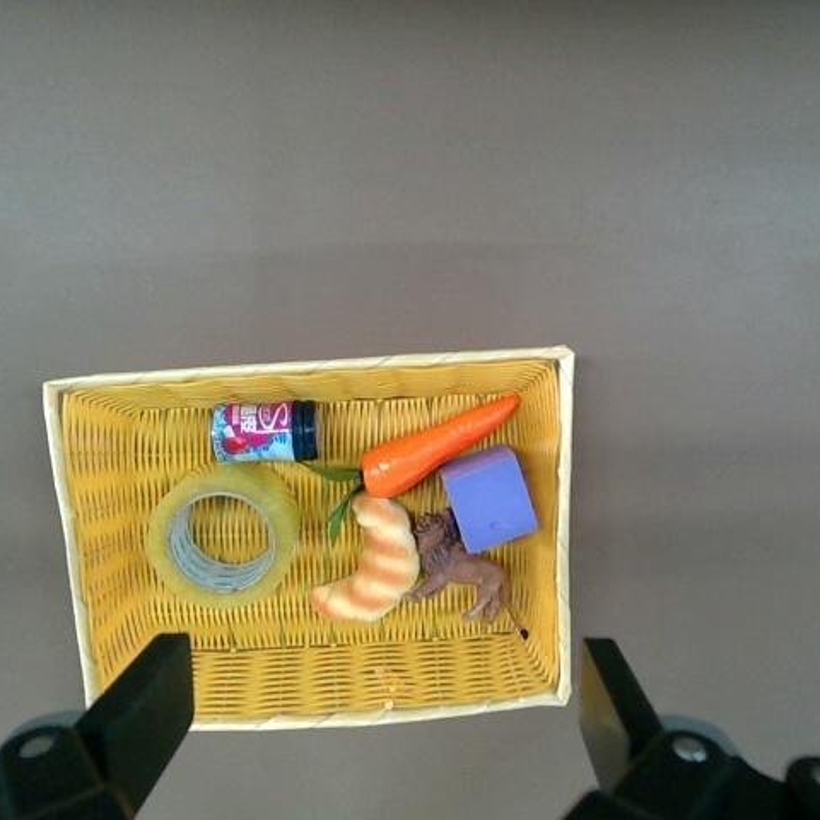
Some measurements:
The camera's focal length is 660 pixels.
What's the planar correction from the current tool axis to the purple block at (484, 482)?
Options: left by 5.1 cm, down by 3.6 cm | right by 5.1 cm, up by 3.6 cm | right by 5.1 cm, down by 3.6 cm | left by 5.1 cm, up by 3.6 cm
right by 5.1 cm, down by 3.6 cm
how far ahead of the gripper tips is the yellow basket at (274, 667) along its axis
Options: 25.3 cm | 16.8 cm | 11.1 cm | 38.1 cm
38.1 cm
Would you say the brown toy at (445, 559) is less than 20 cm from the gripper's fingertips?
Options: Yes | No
No
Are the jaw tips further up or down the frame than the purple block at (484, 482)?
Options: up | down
down
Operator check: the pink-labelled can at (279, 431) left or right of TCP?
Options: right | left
left
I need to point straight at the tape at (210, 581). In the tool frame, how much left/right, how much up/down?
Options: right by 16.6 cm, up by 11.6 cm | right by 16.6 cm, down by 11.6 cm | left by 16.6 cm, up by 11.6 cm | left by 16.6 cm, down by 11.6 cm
left by 16.6 cm, down by 11.6 cm
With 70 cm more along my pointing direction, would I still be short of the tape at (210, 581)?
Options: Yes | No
No
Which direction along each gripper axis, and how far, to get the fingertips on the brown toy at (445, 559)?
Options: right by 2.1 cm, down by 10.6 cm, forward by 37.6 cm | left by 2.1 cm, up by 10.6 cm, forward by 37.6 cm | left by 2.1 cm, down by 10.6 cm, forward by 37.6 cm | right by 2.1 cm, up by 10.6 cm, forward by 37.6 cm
right by 2.1 cm, down by 10.6 cm, forward by 37.6 cm
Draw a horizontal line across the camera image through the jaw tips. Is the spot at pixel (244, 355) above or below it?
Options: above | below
above
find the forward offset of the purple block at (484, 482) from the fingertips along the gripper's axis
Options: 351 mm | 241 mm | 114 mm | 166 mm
351 mm
